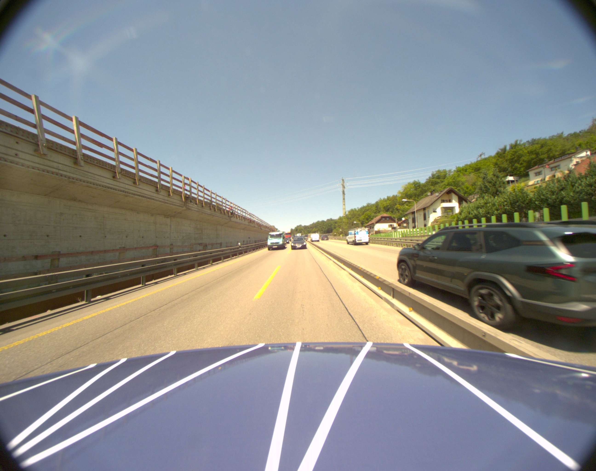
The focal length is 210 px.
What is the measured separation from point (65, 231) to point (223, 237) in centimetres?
1684

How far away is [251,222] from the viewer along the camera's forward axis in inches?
1393

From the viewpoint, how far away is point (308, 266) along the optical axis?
11416 mm

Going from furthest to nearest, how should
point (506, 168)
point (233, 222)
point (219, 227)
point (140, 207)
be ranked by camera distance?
1. point (506, 168)
2. point (233, 222)
3. point (219, 227)
4. point (140, 207)

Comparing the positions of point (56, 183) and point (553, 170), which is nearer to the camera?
point (56, 183)

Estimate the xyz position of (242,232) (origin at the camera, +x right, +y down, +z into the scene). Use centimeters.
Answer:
(-922, -88, 3407)

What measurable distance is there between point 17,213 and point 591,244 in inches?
517

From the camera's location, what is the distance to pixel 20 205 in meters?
6.87

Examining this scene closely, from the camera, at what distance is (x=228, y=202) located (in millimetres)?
23942

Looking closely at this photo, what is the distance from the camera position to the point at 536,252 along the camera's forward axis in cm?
274

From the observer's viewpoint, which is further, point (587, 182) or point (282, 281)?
point (587, 182)

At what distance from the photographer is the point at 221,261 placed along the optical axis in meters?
17.4

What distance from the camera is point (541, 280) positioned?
257 cm

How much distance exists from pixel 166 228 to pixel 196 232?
4233 millimetres

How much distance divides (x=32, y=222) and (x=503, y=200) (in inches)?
1221

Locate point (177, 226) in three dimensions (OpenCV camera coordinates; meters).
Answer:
(-9.10, -0.83, 15.64)

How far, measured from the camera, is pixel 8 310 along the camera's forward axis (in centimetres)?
396

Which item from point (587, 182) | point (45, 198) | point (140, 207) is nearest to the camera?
point (45, 198)

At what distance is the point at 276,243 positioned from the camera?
25485mm

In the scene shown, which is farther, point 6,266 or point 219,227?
point 219,227

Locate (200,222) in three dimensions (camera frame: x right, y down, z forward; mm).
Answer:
(-9113, -1402, 19359)

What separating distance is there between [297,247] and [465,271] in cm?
2057

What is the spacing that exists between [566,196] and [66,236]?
28.3m
